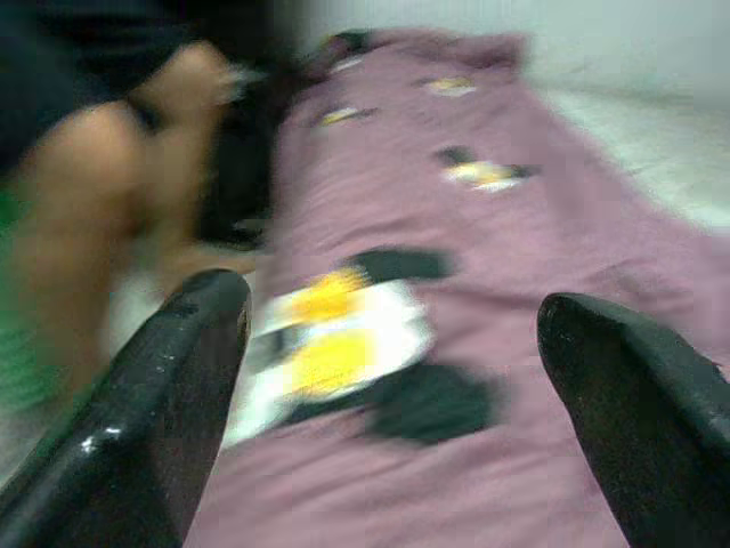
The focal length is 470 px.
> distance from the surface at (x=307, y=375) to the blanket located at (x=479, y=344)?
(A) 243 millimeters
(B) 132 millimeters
B
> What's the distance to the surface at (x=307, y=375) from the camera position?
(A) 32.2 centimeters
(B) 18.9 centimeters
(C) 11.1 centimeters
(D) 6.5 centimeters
A
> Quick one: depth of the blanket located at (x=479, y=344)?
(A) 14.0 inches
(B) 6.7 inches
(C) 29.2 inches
A
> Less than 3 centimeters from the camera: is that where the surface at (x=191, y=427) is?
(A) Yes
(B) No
B
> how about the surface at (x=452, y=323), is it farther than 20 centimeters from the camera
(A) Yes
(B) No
A
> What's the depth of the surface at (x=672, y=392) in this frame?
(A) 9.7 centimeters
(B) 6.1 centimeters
B
